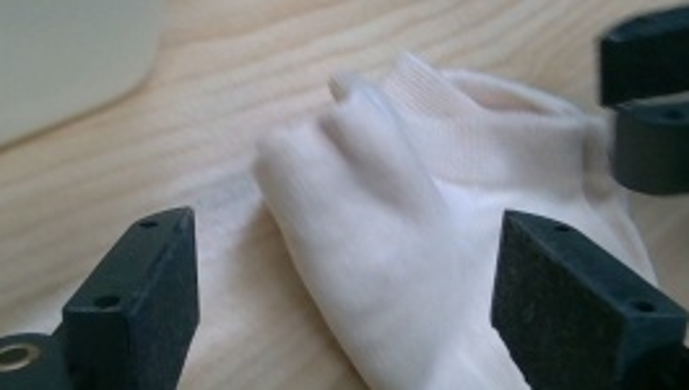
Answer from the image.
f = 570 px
Input: Tell me the distance from the viewpoint to the sock @ column 406, row 230. Round it. Answer in a sentence.
Output: The distance from the camera to the sock @ column 406, row 230 comes out to 5 inches.
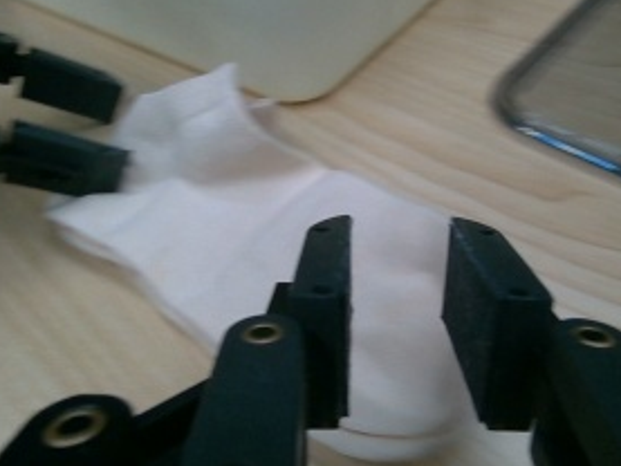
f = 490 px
Input: Tell me the distance from the viewpoint to pixel column 303, row 323. Round it. Answer in a sentence.
Output: The distance from the camera to pixel column 303, row 323 comes out to 3 inches.
